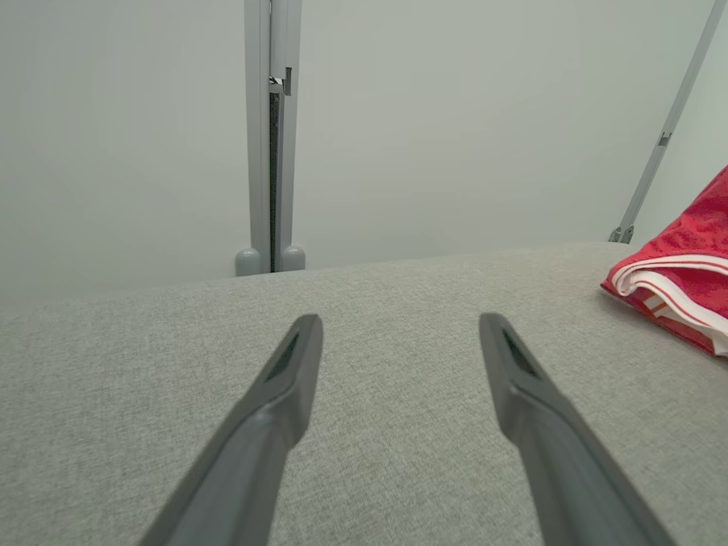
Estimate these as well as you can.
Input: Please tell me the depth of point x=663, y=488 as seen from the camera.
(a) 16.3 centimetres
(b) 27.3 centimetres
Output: a
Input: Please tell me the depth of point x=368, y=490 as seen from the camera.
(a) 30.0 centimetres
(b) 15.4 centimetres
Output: b
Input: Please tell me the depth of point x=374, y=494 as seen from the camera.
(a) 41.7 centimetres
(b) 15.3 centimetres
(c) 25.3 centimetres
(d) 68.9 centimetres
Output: b
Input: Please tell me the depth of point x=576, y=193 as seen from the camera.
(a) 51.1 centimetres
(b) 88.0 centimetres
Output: b
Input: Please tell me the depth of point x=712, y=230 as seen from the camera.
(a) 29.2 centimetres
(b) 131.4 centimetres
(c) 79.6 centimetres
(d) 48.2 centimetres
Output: a
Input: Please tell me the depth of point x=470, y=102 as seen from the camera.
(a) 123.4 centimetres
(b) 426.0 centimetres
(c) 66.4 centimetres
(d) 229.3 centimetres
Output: c
